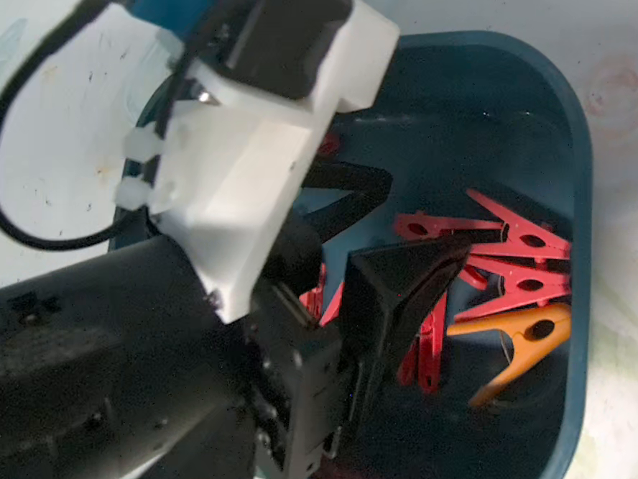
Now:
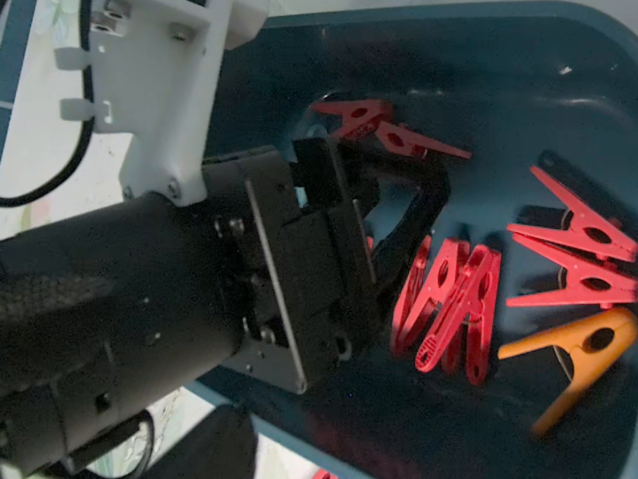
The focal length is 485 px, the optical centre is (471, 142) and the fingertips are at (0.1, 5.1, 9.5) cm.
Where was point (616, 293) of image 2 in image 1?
[549, 289]
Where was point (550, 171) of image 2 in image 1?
[485, 192]
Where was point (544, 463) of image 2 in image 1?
[487, 450]
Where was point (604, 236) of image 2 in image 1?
[539, 240]
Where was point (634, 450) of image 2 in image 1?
[564, 425]
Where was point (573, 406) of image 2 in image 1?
[508, 387]
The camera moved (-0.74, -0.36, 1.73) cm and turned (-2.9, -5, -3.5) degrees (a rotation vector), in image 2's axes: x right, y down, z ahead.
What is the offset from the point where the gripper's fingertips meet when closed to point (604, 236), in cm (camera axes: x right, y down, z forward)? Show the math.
Same point in image 1: (539, 240)
Lens distortion: small
With the camera's turn undone = (539, 240) rotated by (2.9, 5, 3.5) degrees = (577, 221)
Parallax in x = 577 - 604 = -27 px
Pixels from centre = 577 - 471 = 106 px
Depth = (focal length × move right - pixels from centre × move ahead) / parallax = (485 × (-0.74) - 106 × 1.73) / (-27) = (-358.9 - 183.38) / (-27) = -542.28 / (-27) = 20.1 cm
Right of the camera ≈ 5.5 cm
Down from the camera ≈ 3.6 cm
From the fingertips = (right, down, depth) - fingertips = (5.5, 3.6, 20.1) - (0.1, 5.1, 9.5) = (5.4, -1.5, 10.6) cm
Would the fingertips close on that exact spot? no
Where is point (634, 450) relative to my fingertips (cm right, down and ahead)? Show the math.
Same point in image 1: (564, 425)
Lens distortion: small
With the camera's turn undone = (564, 425) rotated by (2.9, 5, 3.5) degrees = (589, 404)
Parallax in y = 404 - 450 = -46 px
Pixels from centre = 404 - 142 = 262 px
Depth = (focal length × move down - pixels from centre × move ahead) / parallax = (485 × (-0.36) - 262 × 1.73) / (-46) = (-174.6 - 453.26) / (-46) = -627.86 / (-46) = 13.6 cm
Right of the camera ≈ 4.6 cm
Down from the camera ≈ 8.0 cm
From the fingertips = (right, down, depth) - fingertips = (4.6, 8.0, 13.6) - (0.1, 5.1, 9.5) = (4.5, 2.9, 4.1) cm
Would the fingertips close on that exact spot? no
